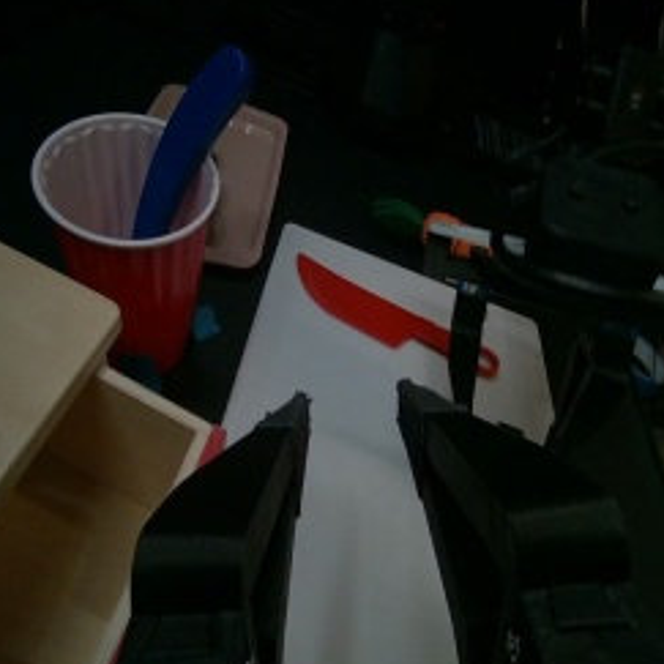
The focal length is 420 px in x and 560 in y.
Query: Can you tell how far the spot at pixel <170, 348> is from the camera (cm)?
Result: 29
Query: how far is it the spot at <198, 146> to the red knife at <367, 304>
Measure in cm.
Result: 19
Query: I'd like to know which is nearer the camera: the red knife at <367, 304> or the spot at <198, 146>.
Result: spot at <198, 146>
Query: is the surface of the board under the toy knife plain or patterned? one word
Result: Plain
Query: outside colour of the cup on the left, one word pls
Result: Red
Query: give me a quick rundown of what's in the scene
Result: A dim tabletop seen from above an open black gripper, with a toy knife lying on a flat board. On the left there's a cup with a blue handle sticking out, a pinkish tray behind it, and an open wooden drawer in front. The right side is dark, with a few cables and some black equipment.
